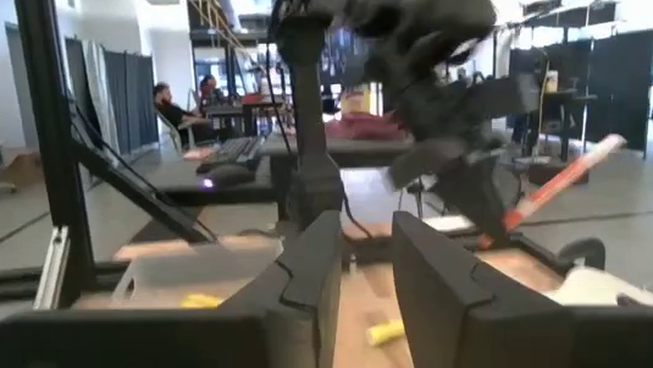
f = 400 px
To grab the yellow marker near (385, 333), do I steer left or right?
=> right
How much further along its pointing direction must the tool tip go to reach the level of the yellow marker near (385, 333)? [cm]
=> 26.4
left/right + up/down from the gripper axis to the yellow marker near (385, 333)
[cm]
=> 5.2 right, 29.5 down
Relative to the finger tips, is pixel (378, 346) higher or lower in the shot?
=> lower
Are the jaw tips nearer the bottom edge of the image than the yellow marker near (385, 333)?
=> no
